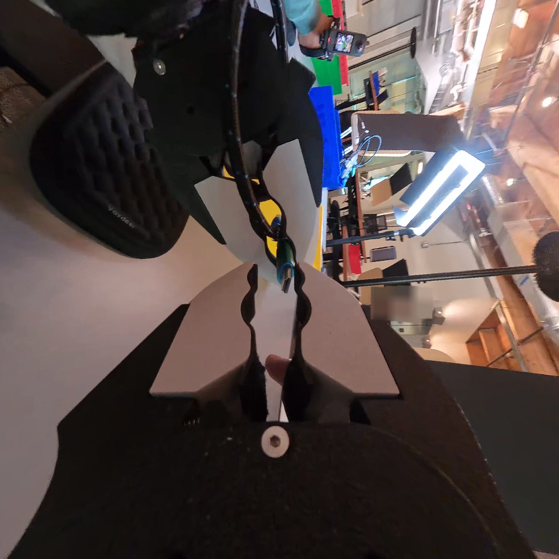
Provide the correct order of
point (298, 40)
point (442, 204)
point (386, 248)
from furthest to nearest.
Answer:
1. point (386, 248)
2. point (442, 204)
3. point (298, 40)

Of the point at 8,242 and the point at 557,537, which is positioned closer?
the point at 8,242

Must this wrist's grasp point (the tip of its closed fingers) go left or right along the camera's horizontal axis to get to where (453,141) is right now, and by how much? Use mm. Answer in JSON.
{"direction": "right", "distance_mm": 730}

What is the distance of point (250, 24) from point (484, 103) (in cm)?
569.9

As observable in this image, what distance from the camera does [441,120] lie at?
41.65 inches

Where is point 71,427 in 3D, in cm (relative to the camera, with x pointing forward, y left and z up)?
(16.1, 14.3, -10.2)

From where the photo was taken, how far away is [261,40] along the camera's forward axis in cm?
10.9

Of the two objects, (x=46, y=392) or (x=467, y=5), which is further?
(x=467, y=5)

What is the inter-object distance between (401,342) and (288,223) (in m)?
0.099

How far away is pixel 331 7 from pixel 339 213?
8.005 feet

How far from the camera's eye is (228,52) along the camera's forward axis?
0.110 m

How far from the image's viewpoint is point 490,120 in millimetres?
4103

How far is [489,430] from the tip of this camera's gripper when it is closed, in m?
0.607

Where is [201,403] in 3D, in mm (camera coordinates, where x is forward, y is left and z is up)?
(63, 21, -33)

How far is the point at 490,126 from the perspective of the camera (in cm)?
410.6

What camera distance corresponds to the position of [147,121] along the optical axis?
0.739ft

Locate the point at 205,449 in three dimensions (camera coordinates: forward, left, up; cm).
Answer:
(4.9, 1.5, -3.5)

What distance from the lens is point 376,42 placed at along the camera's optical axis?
4.701 meters

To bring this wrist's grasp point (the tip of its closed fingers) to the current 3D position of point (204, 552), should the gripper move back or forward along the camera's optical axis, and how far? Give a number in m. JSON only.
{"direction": "back", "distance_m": 0.108}

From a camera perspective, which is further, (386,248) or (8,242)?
(386,248)

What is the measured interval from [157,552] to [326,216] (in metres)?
1.084

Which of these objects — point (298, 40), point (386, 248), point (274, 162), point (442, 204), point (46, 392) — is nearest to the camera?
point (274, 162)

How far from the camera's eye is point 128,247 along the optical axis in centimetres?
20.8

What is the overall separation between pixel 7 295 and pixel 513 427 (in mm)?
760

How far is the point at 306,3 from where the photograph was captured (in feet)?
1.837

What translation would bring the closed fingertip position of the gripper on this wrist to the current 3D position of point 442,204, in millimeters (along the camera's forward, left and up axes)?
(651, -553, 245)

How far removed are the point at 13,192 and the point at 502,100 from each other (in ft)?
20.389
